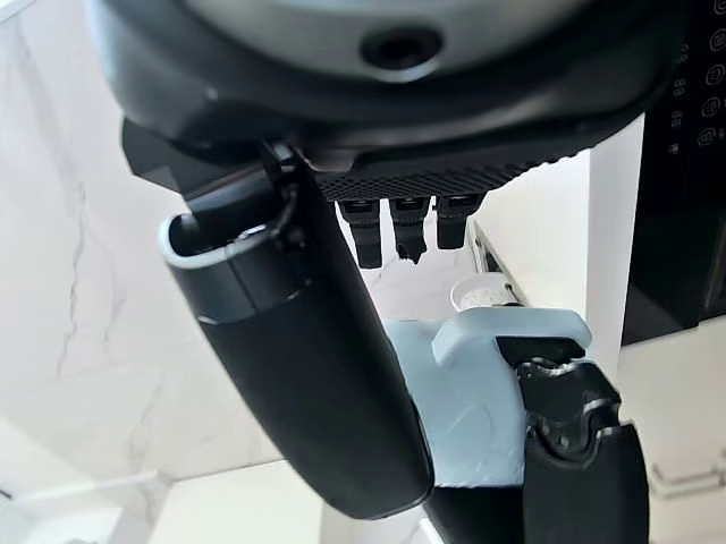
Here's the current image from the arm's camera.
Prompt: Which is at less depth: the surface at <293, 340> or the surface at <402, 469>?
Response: The surface at <293, 340>

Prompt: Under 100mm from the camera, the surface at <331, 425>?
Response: Yes

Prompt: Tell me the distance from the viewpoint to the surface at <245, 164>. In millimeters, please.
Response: 58mm

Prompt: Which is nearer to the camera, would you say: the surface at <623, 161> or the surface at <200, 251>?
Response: The surface at <200, 251>

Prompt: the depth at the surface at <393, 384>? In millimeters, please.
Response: 83mm

